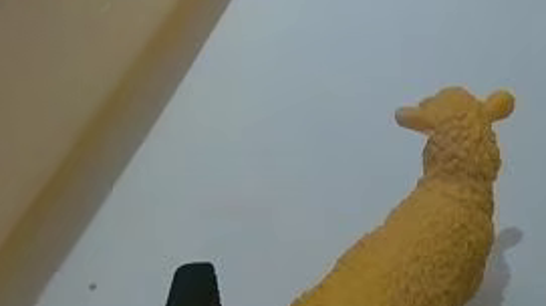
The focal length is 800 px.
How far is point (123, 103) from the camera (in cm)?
28.4
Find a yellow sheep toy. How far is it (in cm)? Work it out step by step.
Position in the image: (401, 260)
Endpoints: (356, 241), (466, 305)
Span in pixels = √((466 − 356)² + (305 − 241)²) = 127 px
Physical span ≈ 2.9 cm
Distance from the camera = focal length × physical span / span in pixels = 800 × 2.9 / 127 = 18.3 cm
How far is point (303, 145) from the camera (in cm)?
27.2
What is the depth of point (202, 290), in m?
0.165
